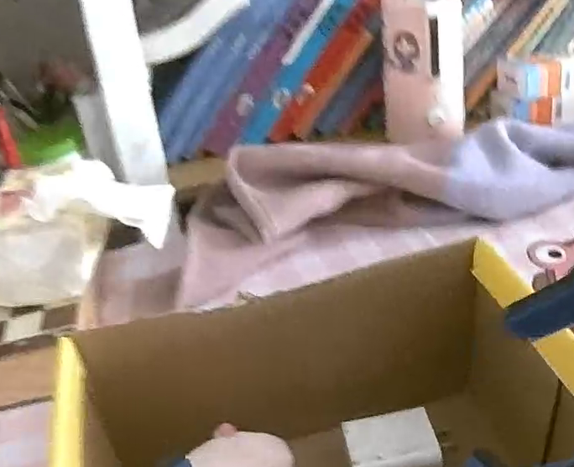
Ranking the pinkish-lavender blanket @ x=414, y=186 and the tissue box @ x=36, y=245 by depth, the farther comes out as the pinkish-lavender blanket.
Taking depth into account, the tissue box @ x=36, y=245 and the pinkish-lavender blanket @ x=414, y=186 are thirty-three centimetres apart.
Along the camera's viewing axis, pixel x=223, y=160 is sixty-nine centimetres out.
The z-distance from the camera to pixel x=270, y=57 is sixty-six centimetres.
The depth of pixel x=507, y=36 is sixty-nine centimetres.
